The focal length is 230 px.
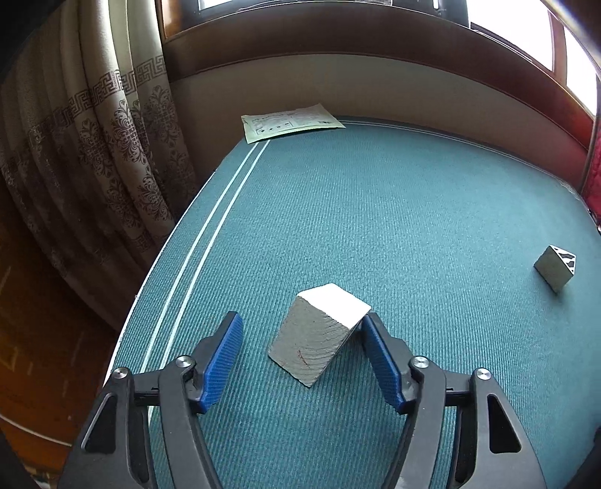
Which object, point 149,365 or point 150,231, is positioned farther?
point 150,231

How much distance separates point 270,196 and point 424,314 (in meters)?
0.158

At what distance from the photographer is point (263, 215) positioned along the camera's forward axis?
0.617 ft

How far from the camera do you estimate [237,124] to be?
16.07 inches

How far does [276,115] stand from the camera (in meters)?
0.337

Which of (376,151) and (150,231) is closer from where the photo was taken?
(376,151)

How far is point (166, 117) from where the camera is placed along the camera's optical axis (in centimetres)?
36.2

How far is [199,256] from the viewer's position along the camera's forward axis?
6.42 inches

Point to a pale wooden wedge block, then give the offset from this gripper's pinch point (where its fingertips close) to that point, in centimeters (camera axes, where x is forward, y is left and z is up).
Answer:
[319,335], offset (-3.1, -0.9, -0.2)

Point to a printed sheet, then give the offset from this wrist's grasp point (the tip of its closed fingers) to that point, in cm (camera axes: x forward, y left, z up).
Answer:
[289, 120], offset (18.3, 1.7, 24.0)

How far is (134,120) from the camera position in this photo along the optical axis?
1.023ft

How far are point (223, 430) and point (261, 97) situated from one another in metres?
0.475

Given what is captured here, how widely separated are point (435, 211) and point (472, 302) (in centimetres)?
9.2

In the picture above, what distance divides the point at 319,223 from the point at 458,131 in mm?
398

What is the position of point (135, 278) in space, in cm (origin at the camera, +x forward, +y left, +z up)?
(62.9, 55.4, -8.0)

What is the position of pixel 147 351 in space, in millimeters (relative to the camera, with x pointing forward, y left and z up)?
(115, 99, -62)

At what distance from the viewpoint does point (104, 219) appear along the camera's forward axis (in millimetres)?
440

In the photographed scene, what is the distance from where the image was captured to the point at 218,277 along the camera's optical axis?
151mm

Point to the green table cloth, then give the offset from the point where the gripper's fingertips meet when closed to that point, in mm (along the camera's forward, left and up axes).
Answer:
(376,226), offset (42, -59, 57)

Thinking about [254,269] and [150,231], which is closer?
[254,269]
